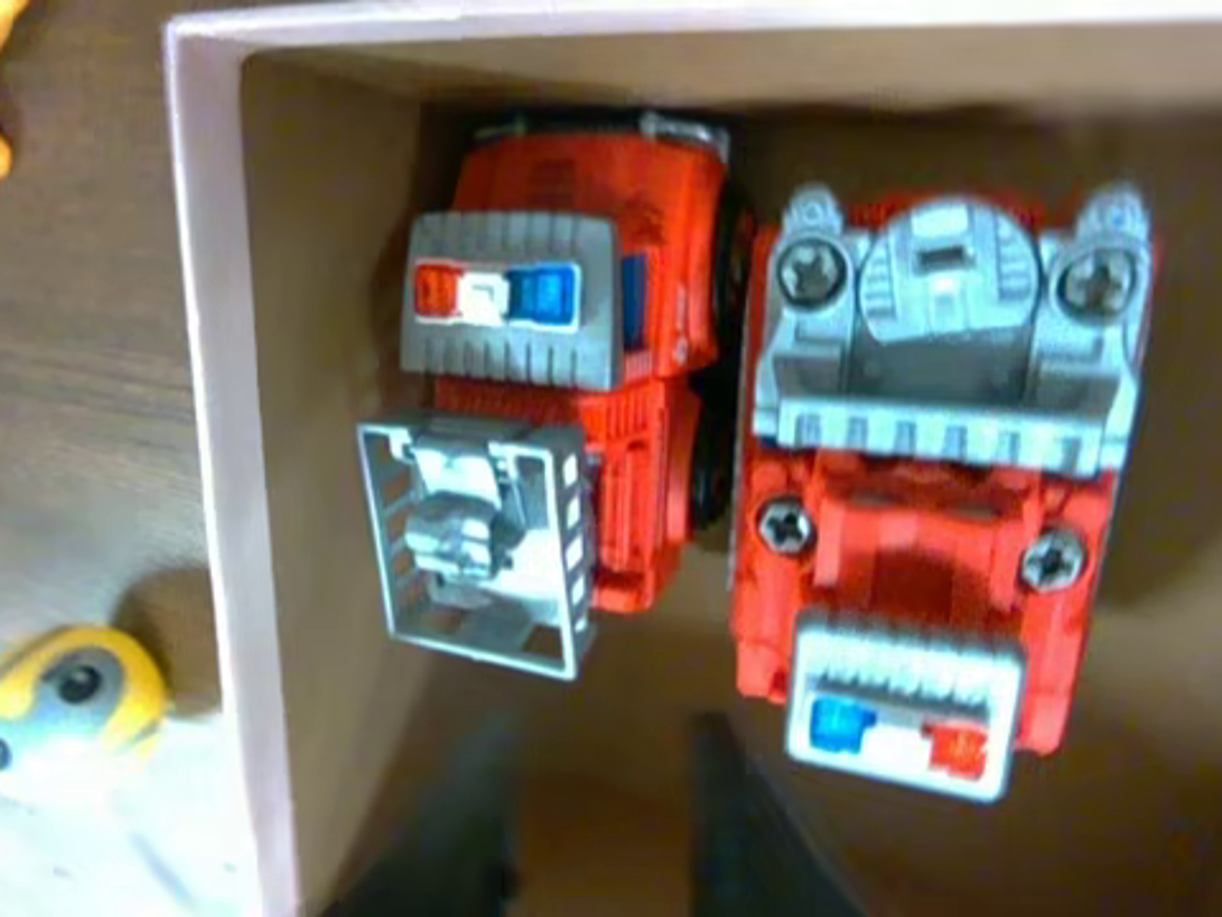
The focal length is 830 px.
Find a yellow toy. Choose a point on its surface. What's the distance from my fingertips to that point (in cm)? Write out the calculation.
Where the fingertips would meet: pixel (573, 759), depth ≈ 9.5 cm
Yellow toy: pixel (64, 711), depth ≈ 25.7 cm
Forward = object depth - fingertip depth = 25.7 - 9.5 = 16.2 cm
Right of the fingertips ≈ -16.0 cm
Down from the fingertips ≈ 4.6 cm
Total distance = sqrt(forward^2 + right^2 + down^2) = sqrt(16.2^2 + (-16.0)^2 + 4.6^2) = 23.2 cm
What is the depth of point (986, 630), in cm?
12.2
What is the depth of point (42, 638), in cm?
27.3
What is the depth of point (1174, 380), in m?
0.167
